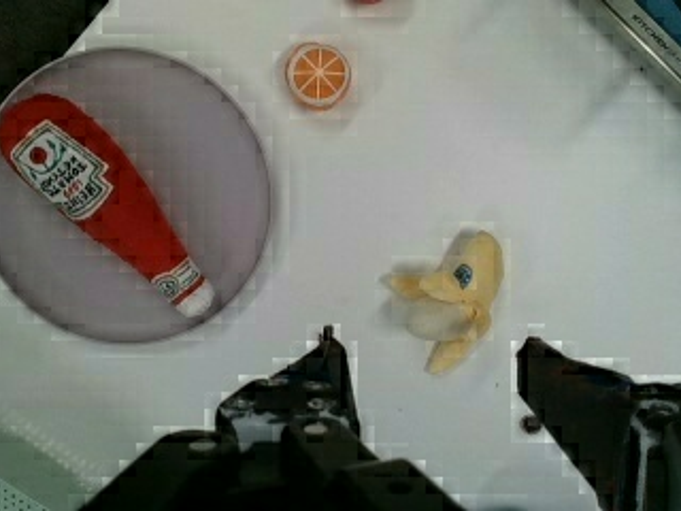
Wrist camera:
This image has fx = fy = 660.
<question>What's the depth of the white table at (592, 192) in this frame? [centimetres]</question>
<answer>58 cm</answer>
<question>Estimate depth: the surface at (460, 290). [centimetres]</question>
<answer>55 cm</answer>
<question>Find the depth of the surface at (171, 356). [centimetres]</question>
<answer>56 cm</answer>
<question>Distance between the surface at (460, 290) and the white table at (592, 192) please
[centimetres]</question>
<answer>15 cm</answer>
